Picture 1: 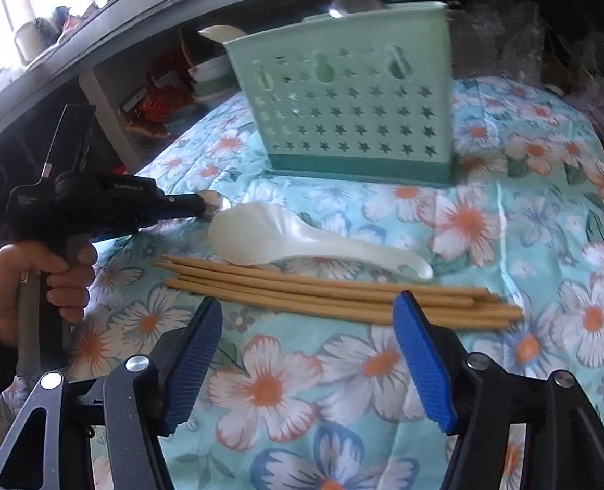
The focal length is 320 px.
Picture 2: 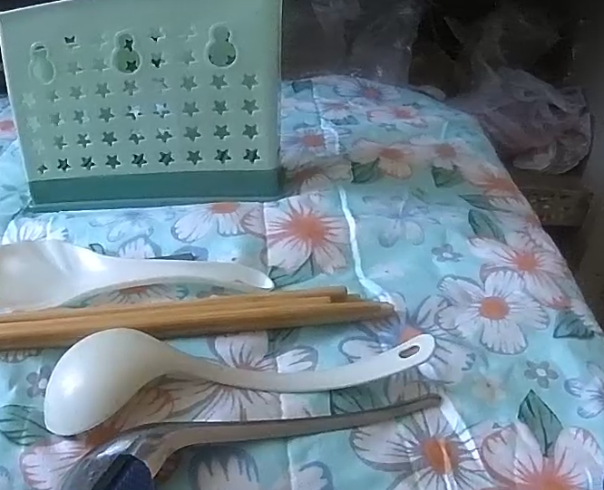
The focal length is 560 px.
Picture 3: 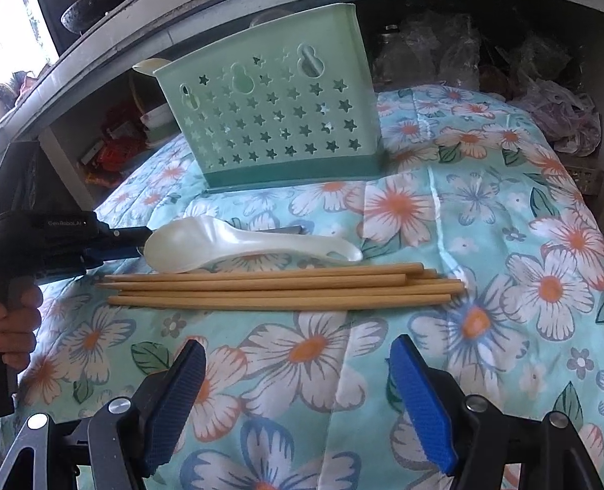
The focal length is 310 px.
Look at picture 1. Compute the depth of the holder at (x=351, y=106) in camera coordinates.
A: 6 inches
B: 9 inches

B: 9 inches

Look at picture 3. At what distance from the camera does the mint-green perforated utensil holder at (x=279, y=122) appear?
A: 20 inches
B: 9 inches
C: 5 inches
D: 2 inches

B: 9 inches

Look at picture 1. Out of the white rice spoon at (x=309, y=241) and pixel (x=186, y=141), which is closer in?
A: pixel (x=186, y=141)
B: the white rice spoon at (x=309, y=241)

B: the white rice spoon at (x=309, y=241)

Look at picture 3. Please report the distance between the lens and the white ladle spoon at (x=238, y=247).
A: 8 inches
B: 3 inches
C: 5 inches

A: 8 inches

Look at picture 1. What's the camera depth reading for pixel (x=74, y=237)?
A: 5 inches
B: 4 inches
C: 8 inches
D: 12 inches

C: 8 inches

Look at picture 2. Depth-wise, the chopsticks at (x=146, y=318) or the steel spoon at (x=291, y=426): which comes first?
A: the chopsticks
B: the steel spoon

B: the steel spoon

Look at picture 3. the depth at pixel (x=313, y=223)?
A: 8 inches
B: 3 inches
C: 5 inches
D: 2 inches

A: 8 inches

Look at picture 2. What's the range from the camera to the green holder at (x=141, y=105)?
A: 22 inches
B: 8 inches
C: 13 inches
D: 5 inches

C: 13 inches

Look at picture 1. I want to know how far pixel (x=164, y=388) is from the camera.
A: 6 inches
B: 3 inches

B: 3 inches

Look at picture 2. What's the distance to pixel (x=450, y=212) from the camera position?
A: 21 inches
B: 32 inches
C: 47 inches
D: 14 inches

D: 14 inches

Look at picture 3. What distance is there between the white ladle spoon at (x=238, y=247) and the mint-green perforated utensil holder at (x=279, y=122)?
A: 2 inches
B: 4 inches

B: 4 inches

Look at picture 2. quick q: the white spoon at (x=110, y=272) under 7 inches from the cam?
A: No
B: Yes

A: No

